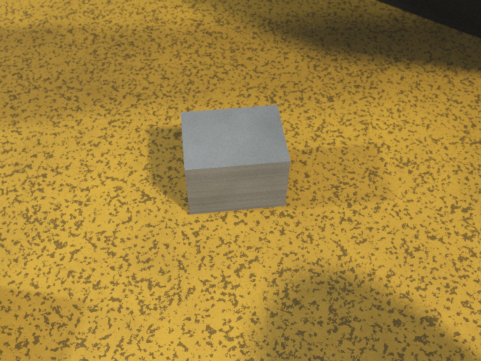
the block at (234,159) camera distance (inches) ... 9.2
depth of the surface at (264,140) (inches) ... 9.4
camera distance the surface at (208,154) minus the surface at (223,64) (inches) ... -3.4
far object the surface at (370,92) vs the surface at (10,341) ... surface at (370,92)
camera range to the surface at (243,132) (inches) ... 9.6
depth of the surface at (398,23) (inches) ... 13.7
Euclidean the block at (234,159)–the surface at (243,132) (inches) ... 0.6
